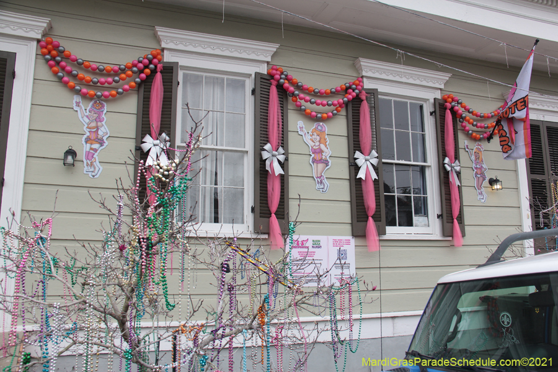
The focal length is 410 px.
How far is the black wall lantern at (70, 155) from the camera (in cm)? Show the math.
Opposite edges: (70, 145), (69, 165)
Physical size ~ 22.4 cm
Size in pixels = sqrt((70 - 69)**2 + (165 - 145)**2) = 20 px
Depth = focal length * physical size / size in pixels = 410 * 22.4 / 20 = 459.2 cm
